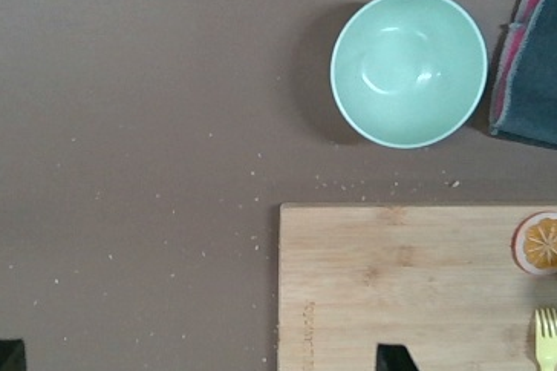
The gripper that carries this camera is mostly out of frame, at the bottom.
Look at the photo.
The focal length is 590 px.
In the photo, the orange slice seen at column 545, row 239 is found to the right of the gripper.
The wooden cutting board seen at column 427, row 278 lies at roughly 52.1 cm from the camera.
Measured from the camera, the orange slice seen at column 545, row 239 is 51.2 cm away.
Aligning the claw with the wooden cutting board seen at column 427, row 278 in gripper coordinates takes 17.5 cm to the right and 10.1 cm down.
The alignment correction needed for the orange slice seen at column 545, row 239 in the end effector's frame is 27.5 cm to the right and 6.6 cm down.
